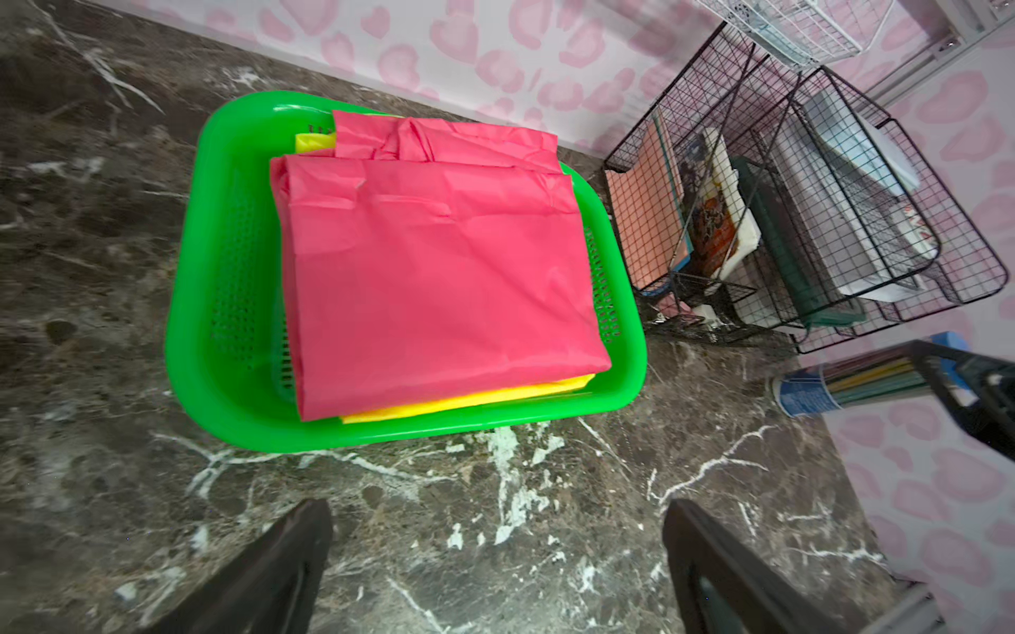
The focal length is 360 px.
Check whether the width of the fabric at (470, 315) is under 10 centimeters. No
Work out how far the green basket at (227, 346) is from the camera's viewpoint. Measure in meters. 0.243
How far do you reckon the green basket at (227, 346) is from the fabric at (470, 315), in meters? 0.167
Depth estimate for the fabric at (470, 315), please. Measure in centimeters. 26.7
